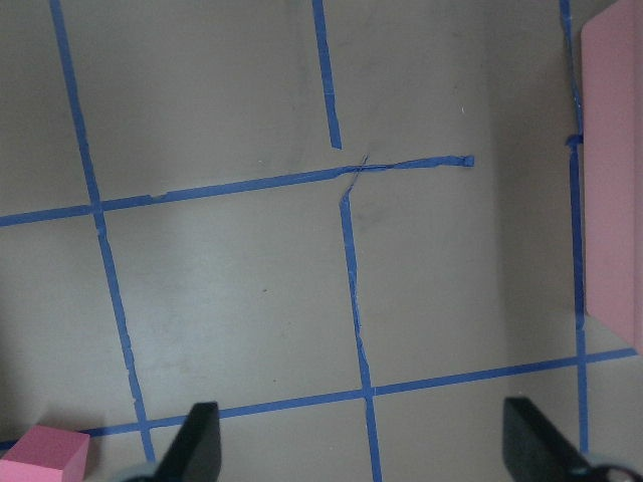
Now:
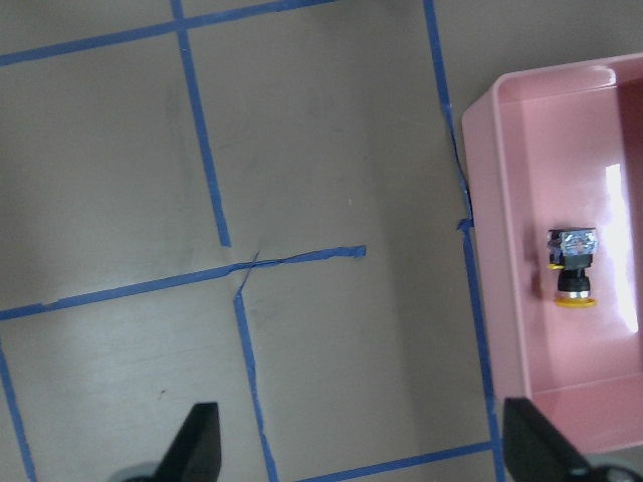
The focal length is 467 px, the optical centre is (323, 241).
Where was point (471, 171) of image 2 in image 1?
[589, 83]
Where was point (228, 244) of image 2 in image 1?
[339, 146]
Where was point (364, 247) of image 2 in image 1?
[472, 157]
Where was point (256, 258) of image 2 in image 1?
[365, 162]
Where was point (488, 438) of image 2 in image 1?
[575, 353]
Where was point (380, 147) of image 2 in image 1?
[497, 55]
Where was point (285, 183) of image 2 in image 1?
[400, 87]
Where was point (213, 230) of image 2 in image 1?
[325, 131]
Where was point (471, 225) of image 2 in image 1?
[580, 141]
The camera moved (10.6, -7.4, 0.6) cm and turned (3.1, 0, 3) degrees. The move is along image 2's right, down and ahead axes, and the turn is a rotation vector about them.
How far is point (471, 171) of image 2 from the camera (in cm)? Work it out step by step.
Match in image 1: (589, 83)
Lens distortion: small
Without the rotation = (589, 83) rotated by (-3.1, 0, -3) degrees = (577, 97)
Parallax in x = 577 - 471 = 106 px
Pixels from centre = 577 - 323 = 254 px
Depth = (focal length * move right - pixels from centre * move ahead) / parallax = (467 * 10.6 - 254 * 0.6) / 106 = (4950.2 - 152.4) / 106 = 4797.8 / 106 = 45.3 cm
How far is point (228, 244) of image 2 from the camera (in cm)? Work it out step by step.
Match in image 1: (339, 146)
Lens distortion: small
Without the rotation = (339, 146) rotated by (-3.1, 0, -3) degrees = (335, 171)
Parallax in x = 335 - 228 = 107 px
Pixels from centre = 335 - 323 = 12 px
Depth = (focal length * move right - pixels from centre * move ahead) / parallax = (467 * 10.6 - 12 * 0.6) / 107 = (4950.2 - 7.2) / 107 = 4943 / 107 = 46.2 cm
